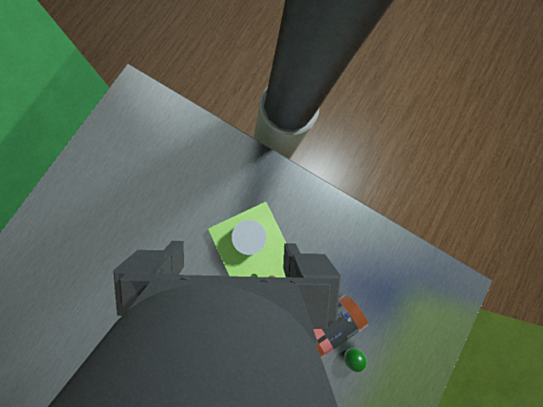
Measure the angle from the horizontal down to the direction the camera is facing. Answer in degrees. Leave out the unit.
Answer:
79
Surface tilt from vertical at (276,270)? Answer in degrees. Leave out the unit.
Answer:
90
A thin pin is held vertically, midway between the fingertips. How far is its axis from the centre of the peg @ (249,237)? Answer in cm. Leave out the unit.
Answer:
2.3
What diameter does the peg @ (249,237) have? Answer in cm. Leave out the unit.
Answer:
4.5
